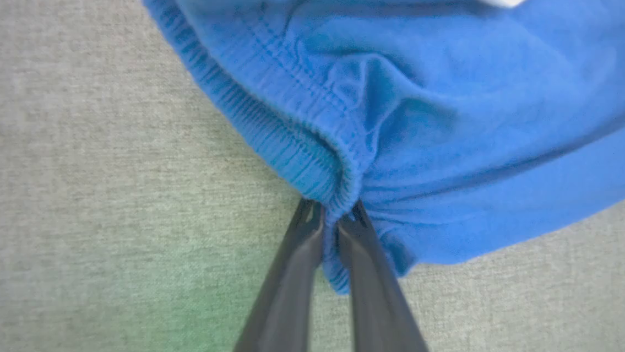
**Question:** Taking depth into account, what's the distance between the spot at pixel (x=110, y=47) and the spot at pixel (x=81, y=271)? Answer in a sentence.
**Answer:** The vector from the spot at pixel (x=110, y=47) to the spot at pixel (x=81, y=271) has a length of 75 millimetres.

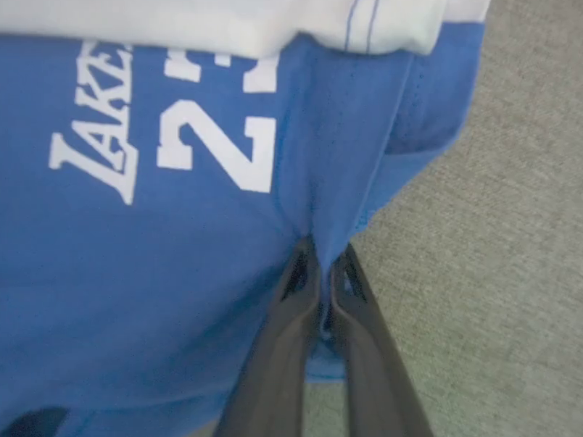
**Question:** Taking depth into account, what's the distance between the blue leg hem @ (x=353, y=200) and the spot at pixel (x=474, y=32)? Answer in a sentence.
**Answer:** The vector from the blue leg hem @ (x=353, y=200) to the spot at pixel (x=474, y=32) has a length of 56 millimetres.

